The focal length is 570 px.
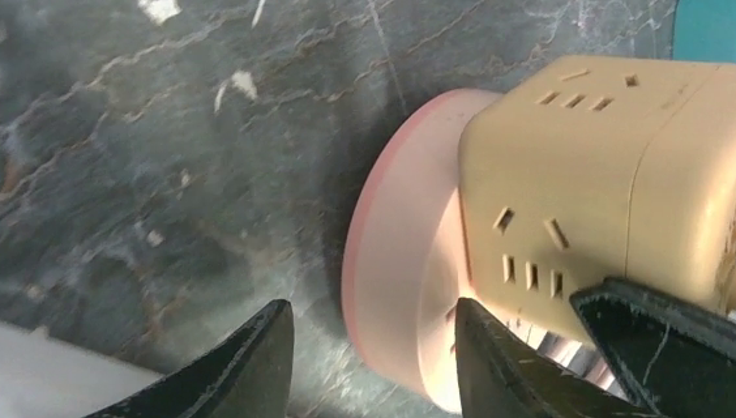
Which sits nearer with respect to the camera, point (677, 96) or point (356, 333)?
point (677, 96)

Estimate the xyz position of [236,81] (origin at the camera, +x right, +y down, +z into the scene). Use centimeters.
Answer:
(-3.1, -3.0, 13.5)

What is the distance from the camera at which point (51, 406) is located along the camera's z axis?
0.10m

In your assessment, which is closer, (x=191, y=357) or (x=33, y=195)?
(x=33, y=195)

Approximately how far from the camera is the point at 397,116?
171 millimetres

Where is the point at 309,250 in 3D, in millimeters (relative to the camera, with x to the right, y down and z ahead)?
(-17, 12, 165)

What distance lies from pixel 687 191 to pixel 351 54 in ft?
0.30

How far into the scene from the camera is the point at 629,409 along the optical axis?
75mm

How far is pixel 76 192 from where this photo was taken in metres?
0.12

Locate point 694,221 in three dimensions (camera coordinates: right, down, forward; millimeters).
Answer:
(59, 2, 100)

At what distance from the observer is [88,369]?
0.11 metres

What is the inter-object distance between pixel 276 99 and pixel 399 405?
0.13 meters

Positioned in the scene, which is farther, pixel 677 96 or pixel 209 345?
pixel 209 345

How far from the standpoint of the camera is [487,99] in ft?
0.55

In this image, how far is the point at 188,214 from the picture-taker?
13.7cm

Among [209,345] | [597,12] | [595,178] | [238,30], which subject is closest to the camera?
[595,178]

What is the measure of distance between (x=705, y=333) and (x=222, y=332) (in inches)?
4.54

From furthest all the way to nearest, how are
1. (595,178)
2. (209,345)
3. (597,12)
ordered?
(597,12) → (209,345) → (595,178)

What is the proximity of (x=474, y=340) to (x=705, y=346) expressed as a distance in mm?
42

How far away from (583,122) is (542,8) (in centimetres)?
9.6

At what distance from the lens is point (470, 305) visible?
0.13m

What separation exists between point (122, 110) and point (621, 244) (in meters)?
0.11

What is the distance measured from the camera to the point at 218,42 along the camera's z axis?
0.13 m
